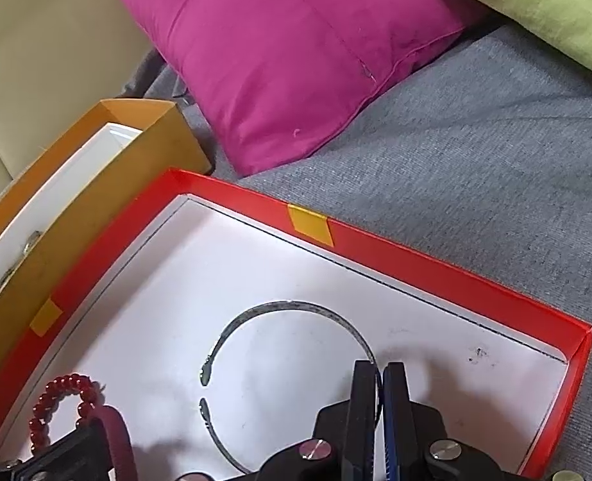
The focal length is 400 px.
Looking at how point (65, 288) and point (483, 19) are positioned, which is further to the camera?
point (483, 19)

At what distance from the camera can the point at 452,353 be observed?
0.137 m

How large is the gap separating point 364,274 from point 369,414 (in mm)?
90

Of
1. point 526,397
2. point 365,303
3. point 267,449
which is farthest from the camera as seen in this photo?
point 365,303

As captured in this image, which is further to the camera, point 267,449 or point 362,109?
point 362,109

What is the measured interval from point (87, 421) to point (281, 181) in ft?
0.564

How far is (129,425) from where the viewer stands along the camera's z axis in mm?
169

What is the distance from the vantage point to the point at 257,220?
8.65 inches

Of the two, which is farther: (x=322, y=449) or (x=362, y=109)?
(x=362, y=109)

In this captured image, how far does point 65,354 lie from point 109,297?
0.167 ft

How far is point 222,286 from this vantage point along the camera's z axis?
0.207 m

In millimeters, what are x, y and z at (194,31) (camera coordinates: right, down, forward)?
(-89, -169, 283)

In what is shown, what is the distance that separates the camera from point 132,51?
0.417 meters

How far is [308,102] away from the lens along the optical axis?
0.268 meters

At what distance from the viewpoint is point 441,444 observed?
0.073 meters

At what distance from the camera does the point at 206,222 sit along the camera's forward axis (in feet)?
0.819

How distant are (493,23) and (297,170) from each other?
0.230m

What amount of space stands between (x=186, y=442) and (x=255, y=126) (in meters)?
0.204

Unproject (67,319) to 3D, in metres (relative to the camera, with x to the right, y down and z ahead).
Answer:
(-0.160, 0.049, 0.236)

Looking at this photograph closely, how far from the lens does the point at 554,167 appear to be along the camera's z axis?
19.3cm

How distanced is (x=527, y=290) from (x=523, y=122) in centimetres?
12.6

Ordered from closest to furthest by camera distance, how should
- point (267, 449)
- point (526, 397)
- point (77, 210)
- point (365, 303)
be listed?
1. point (526, 397)
2. point (267, 449)
3. point (365, 303)
4. point (77, 210)

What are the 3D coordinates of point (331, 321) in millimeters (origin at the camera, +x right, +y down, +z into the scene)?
(15, 35, 166)
